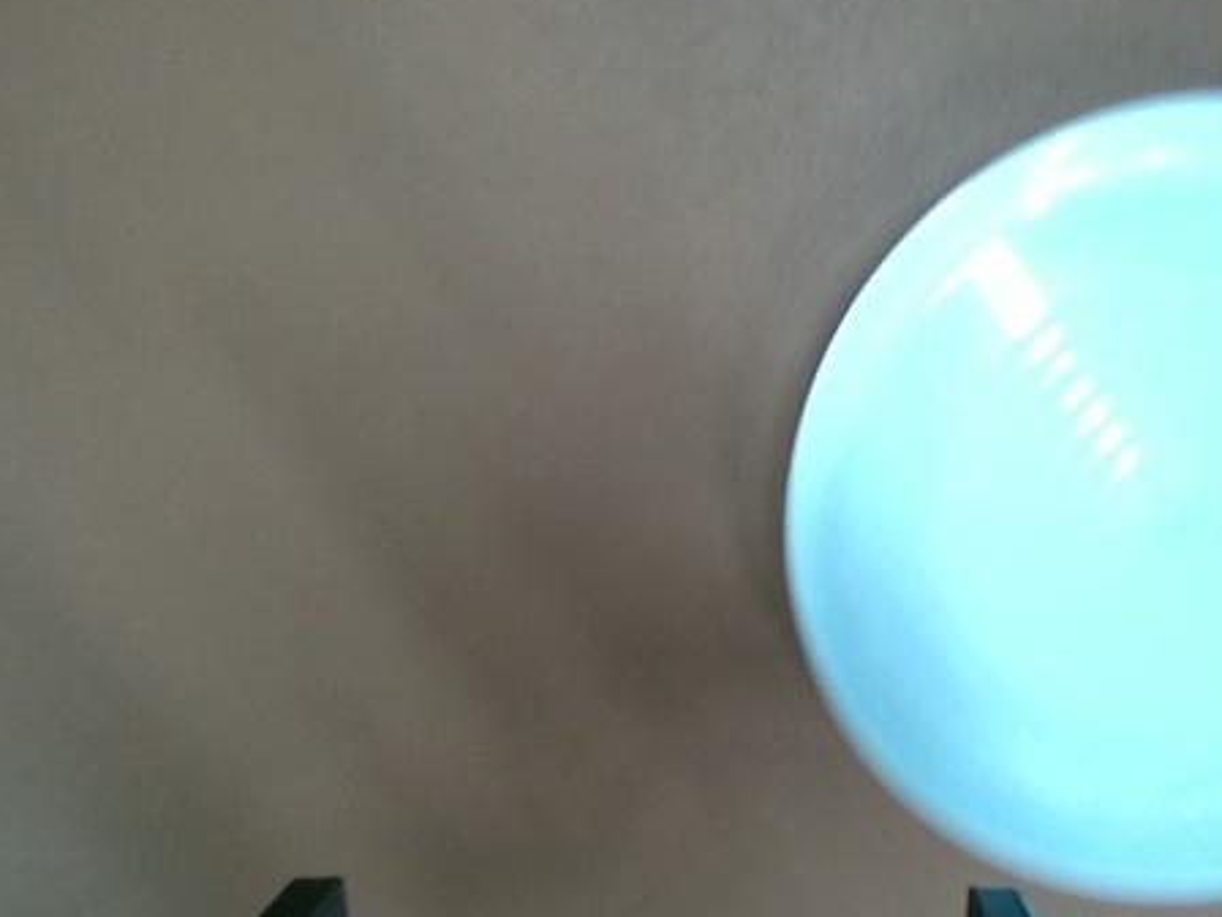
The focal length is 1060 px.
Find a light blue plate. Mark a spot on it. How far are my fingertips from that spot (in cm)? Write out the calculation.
Where the fingertips would meet: pixel (666, 912), depth ≈ 16.4 cm
Light blue plate: pixel (1193, 518), depth ≈ 23.9 cm
Ahead = object depth - fingertip depth = 23.9 - 16.4 = 7.5 cm
Right of the fingertips ≈ 11.5 cm
Down from the fingertips ≈ -6.2 cm
Total distance = √(ahead² + right² + down²) = √(7.5² + 11.5² + (-6.2)²) = 15.1 cm
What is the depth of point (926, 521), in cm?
24.0
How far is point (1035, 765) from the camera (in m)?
0.248
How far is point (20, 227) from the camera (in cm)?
24.6
